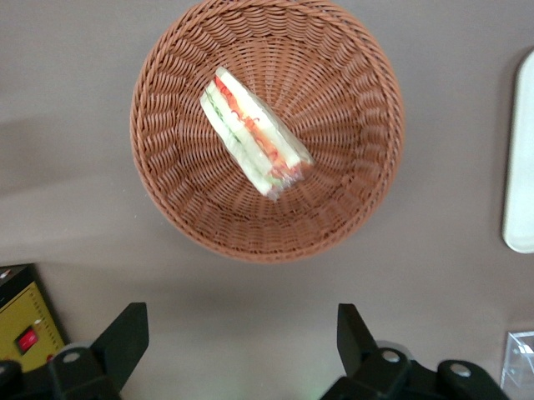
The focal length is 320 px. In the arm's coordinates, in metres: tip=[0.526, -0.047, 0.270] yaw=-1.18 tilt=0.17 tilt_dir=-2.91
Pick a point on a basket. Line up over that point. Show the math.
Basket: pixel (303, 54)
Where the gripper would land: (263, 176)
Offset right in the image: about 0.046 m
Offset up in the image: about 0.141 m
Image right, in the arm's axes = (cos(yaw), sin(yaw)) = (cos(-1.18), sin(-1.18)) = (0.381, -0.925)
Image up, in the arm's axes = (-sin(yaw), cos(yaw)) = (0.925, 0.381)
Move = offset right * image right + offset up * image up = 0.046 * (0.381, -0.925) + 0.141 * (0.925, 0.381) = (0.148, 0.011) m
New position = tip + move = (0.526, -0.047) + (0.148, 0.011) = (0.674, -0.036) m
Distance to move = sqrt(0.148^2 + 0.011^2) = 0.148 m
Lined up before moving (within 0.02 m)? 0.148 >= 0.02, so no
